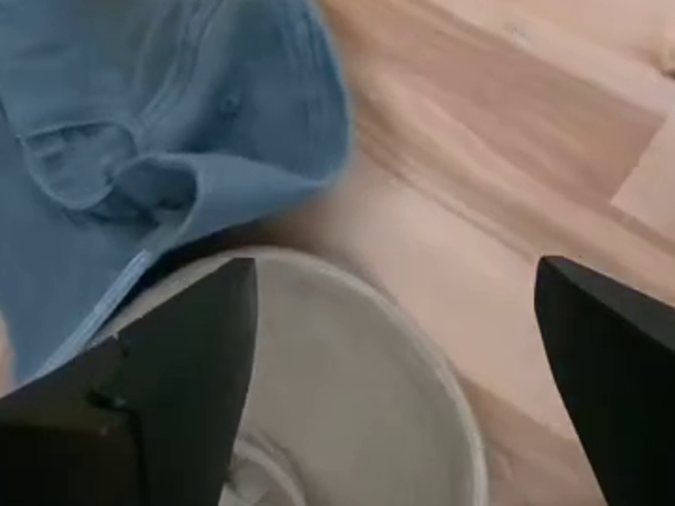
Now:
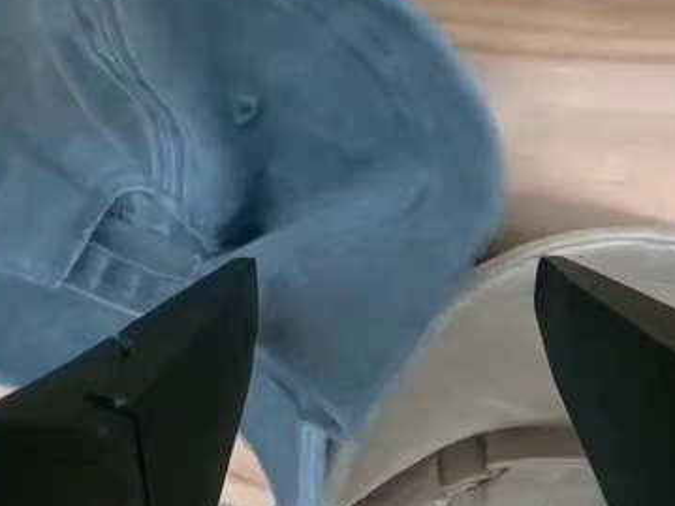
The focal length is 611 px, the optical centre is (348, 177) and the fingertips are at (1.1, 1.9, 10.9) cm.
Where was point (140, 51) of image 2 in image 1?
[210, 36]
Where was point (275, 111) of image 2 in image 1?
[245, 109]
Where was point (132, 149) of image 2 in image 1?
[142, 95]
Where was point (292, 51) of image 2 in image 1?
[276, 87]
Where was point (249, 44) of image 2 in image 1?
[260, 70]
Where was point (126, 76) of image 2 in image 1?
[190, 44]
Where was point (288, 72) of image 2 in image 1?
[265, 97]
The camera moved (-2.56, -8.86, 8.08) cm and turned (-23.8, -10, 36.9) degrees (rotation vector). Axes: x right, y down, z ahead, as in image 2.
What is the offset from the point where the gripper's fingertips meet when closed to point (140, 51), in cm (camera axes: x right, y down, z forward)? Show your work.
Same point in image 1: (210, 36)
Lens distortion: small
Corrected for the turn = (210, 36) rotated by (23.8, 10, -36.9) degrees = (150, -145)
Disparity in y = -145 - 51 = -196 px
Pixels from centre = -145 - 177 = -322 px
Depth = (focal length * move down - pixels from centre * move ahead) / disparity = (611 * (-8.86) - (-322) * 8.08) / (-196) = (-5413.46 - (-2601.76)) / (-196) = -2811.7 / (-196) = 14.3 cm
Right of the camera = (x - centre x) * depth / focal length = (140 - 348) * 14.3 / 611 = -4.9 cm
Down from the camera = (y - centre y) * depth / focal length = (51 - 177) * 14.3 / 611 = -2.9 cm
Offset = (right, down, depth) - fingertips = (-4.9, -2.9, 14.3) - (1.1, 1.9, 10.9) = (-6.0, -4.8, 3.4) cm
Is that point where the fingertips would close? no
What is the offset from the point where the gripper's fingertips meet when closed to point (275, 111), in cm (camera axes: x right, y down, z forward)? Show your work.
Same point in image 1: (245, 109)
Lens distortion: small
Corrected for the turn = (245, 109) rotated by (23.8, 10, -36.9) degrees = (234, -100)
Disparity in y = -100 - 111 = -211 px
Pixels from centre = -100 - 177 = -277 px
Depth = (focal length * move down - pixels from centre * move ahead) / disparity = (611 * (-8.86) - (-277) * 8.08) / (-211) = (-5413.46 - (-2238.16)) / (-211) = -3175.3 / (-211) = 15.0 cm
Right of the camera = (x - centre x) * depth / focal length = (275 - 348) * 15.0 / 611 = -1.8 cm
Down from the camera = (y - centre y) * depth / focal length = (111 - 177) * 15.0 / 611 = -1.6 cm
Offset = (right, down, depth) - fingertips = (-1.8, -1.6, 15.0) - (1.1, 1.9, 10.9) = (-2.9, -3.5, 4.1) cm
Is that point where the fingertips would close? no
